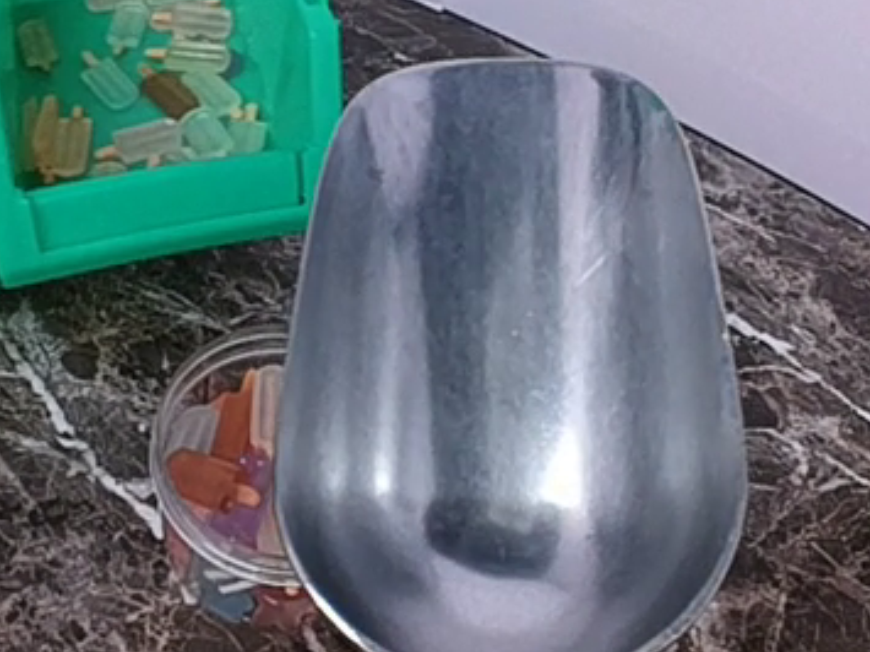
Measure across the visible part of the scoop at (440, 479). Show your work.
Physical size ≈ 5.7 cm
Opposite edges: (277, 491), (744, 458)
Size in the image = sqrt((744 - 277)^2 + (491 - 458)^2) = 468 px
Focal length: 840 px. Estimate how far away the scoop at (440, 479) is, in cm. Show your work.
Distance = focal length * physical size / size in the image = 840 * 5.7 / 468 = 10.2 cm
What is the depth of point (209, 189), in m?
0.26
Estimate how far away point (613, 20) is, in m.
0.53
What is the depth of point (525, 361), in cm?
11.3
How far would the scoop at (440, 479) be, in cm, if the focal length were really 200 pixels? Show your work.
Distance = focal length * physical size / size in the image = 200 * 5.7 / 468 = 2.4 cm
